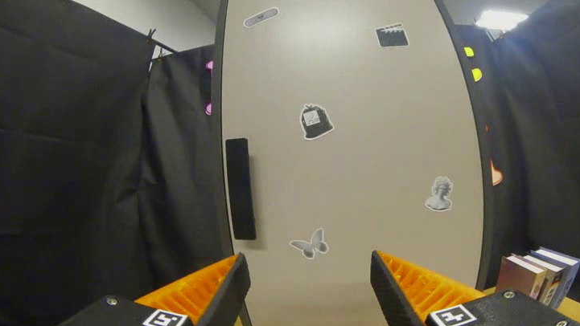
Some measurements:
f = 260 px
Prompt: Work out how far the spot at pixel (466, 185) is from the camera's viewpoint. (in cm)
Response: 27.6 centimeters.

Prompt: Estimate depth: the spot at pixel (240, 199). (in cm)
Response: 33.3 centimeters.

Prompt: What's the depth to the spot at pixel (302, 53)? (in cm)
Response: 32.8 centimeters.

Prompt: Can you tell how far the spot at pixel (236, 69) is from the camera? (in cm)
Response: 34.7 centimeters.

Prompt: What's the z-distance of the spot at pixel (366, 318) from the camera? (in cm)
Response: 29.8 centimeters.

Prompt: Is the spot at pixel (348, 235) in excess of 20 centimeters from the lens? (Y/N)
Response: Y.

